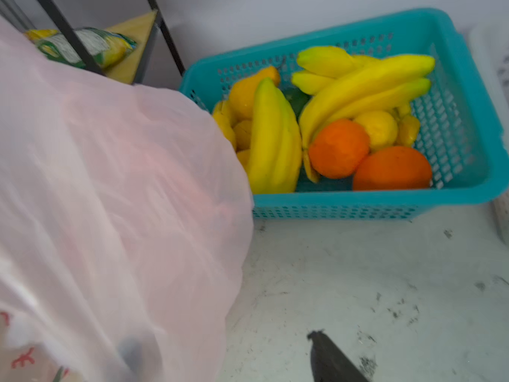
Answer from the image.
Question: With col = int(2 * x / width), which index would the toy fruits seen at (337, 148) get, column 1 or column 0?
(A) column 1
(B) column 0
Answer: A

Question: Mirror this picture across its horizontal midline: is the teal basket seen at (474, 142) now right or left of centre?
(A) right
(B) left
Answer: A

Question: To get the teal basket seen at (474, 142) out of the picture by the longest sideways route, do I slide it left or right?
(A) left
(B) right
Answer: A

